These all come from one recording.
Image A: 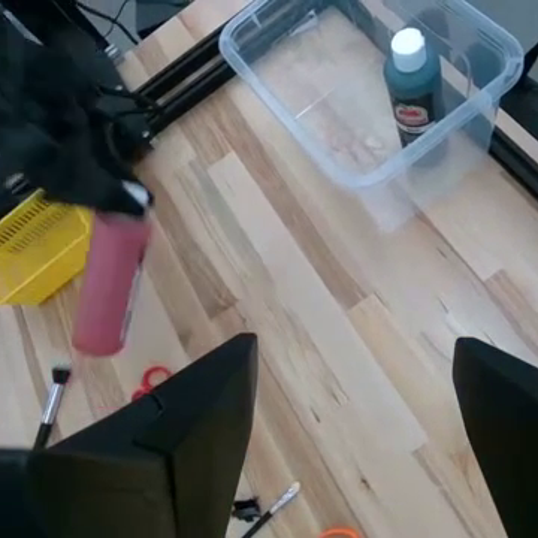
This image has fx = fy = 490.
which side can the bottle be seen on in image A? Left.
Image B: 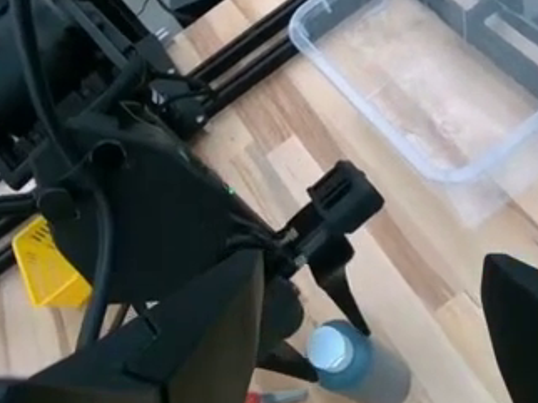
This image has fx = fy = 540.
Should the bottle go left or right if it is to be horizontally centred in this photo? Left.
